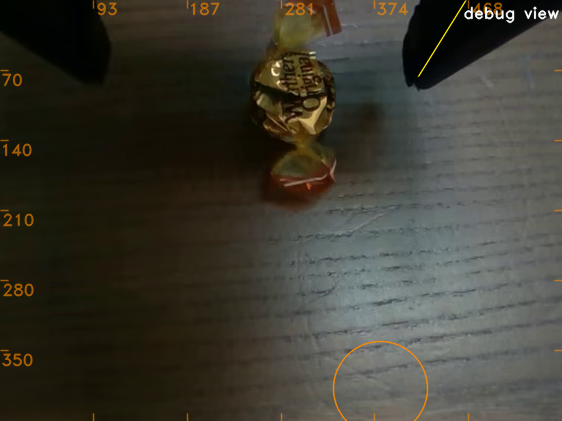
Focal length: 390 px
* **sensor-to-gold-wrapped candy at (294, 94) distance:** 9.6 cm
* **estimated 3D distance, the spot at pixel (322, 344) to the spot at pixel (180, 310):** 3.6 cm
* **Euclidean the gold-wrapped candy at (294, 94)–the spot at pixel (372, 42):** 3.9 cm
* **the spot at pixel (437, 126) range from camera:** 11.2 cm
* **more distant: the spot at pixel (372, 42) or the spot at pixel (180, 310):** The spot at pixel (372, 42)
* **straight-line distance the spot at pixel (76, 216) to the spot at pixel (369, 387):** 8.6 cm
